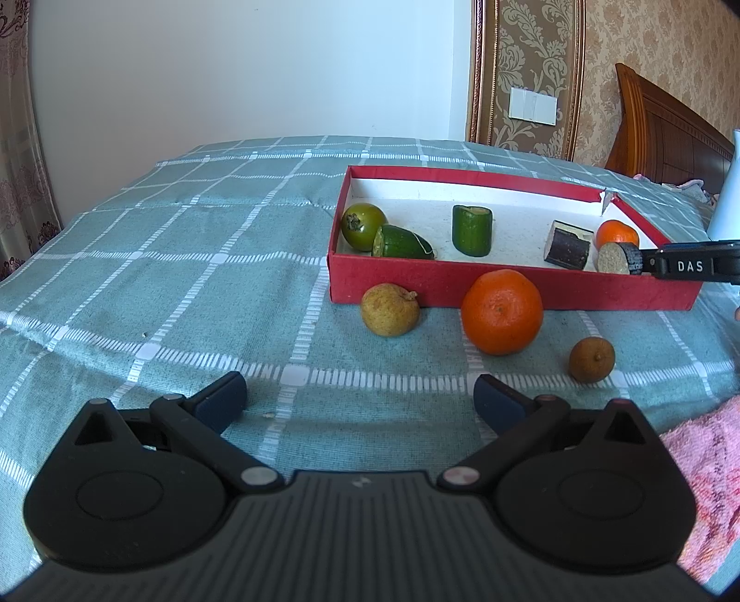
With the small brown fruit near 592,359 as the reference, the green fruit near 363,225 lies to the left in the picture.
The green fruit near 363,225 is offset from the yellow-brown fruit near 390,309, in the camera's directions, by 0.013m to the left, 0.054m up and 0.061m forward.
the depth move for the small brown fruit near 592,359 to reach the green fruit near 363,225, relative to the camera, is farther
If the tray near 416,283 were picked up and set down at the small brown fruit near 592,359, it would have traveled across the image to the right.
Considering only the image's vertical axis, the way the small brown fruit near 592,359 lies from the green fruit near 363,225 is down.
